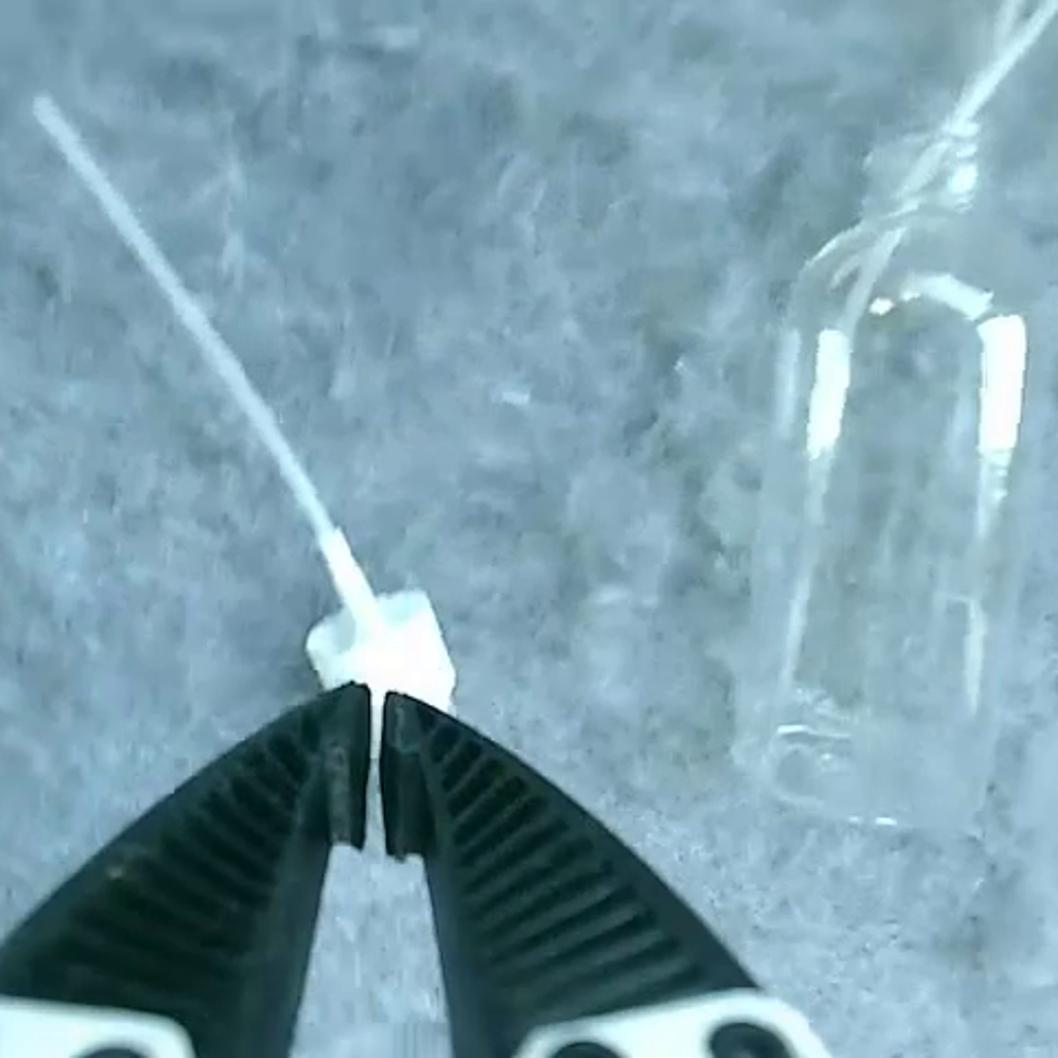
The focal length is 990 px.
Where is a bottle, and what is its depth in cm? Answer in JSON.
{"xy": [898, 452], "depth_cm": 18.5}
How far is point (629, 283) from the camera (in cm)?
17.6
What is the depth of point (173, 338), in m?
0.172
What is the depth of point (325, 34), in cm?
16.6
